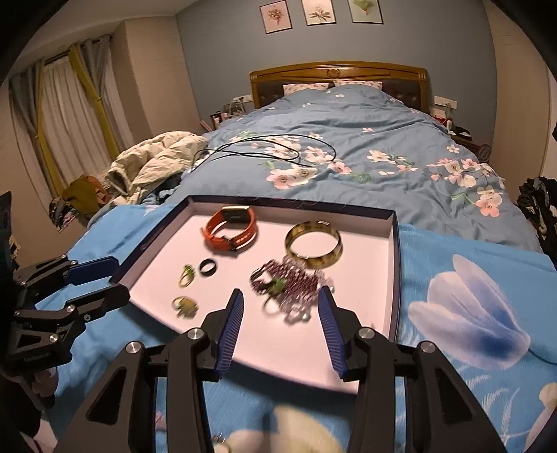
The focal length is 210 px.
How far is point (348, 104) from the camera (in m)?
1.205
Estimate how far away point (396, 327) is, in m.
0.124
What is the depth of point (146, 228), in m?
0.327
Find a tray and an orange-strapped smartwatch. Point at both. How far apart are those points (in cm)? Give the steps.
Tray: pixel (366, 274), depth ≈ 19.6 cm
Orange-strapped smartwatch: pixel (233, 214), depth ≈ 27.7 cm
Difference in the image plane ≈ 16.1 cm
Depth difference = 27.7 - 19.6 = 8.1 cm
Total distance = sqrt(difference in the image plane^2 + depth difference^2) = sqrt(16.1^2 + 8.1^2) = 18.0 cm
